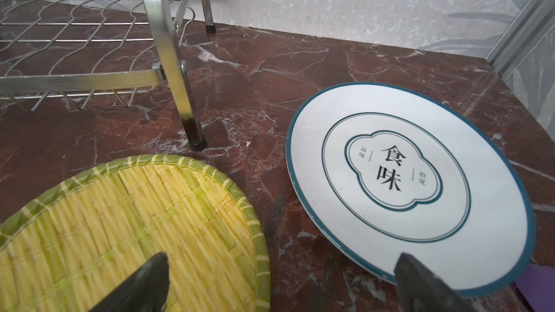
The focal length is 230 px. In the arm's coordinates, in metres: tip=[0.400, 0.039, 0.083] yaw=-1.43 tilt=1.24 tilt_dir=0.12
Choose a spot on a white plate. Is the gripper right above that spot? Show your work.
White plate: at (413, 175)
Going straight down, the gripper lands at: (272, 295)
Gap right in the image ≈ 0.131 m
Gap up in the image ≈ 0.092 m
Image right, in the arm's axes = (cos(yaw), sin(yaw)) = (cos(-1.43), sin(-1.43)) = (0.140, -0.990)
Image up, in the arm's axes = (-sin(yaw), cos(yaw)) = (0.990, 0.140)
Move = gap right · image right + gap up · image up = 0.131 · (0.140, -0.990) + 0.092 · (0.990, 0.140) = (0.109, -0.117) m
New position = tip + move = (0.400, 0.039) + (0.109, -0.117) = (0.509, -0.078) m
Length of the move = √(0.109² + (-0.117)²) = 0.160 m
Lined up (within 0.02 m)? 0.160 ≥ 0.02, so no
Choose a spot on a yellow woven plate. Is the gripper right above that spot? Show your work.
Yellow woven plate: at (121, 227)
Going straight down, the gripper lands at: (272, 295)
Gap right in the image ≈ -0.110 m
Gap up in the image ≈ 0.043 m
Image right, in the arm's axes = (cos(yaw), sin(yaw)) = (cos(-1.43), sin(-1.43)) = (0.140, -0.990)
Image up, in the arm's axes = (-sin(yaw), cos(yaw)) = (0.990, 0.140)
Move = gap right · image right + gap up · image up = -0.110 · (0.140, -0.990) + 0.043 · (0.990, 0.140) = (0.027, 0.115) m
New position = tip + move = (0.400, 0.039) + (0.027, 0.115) = (0.427, 0.154) m
Length of the move = √(0.027² + 0.115²) = 0.118 m
Lined up (within 0.02 m)? 0.118 ≥ 0.02, so no
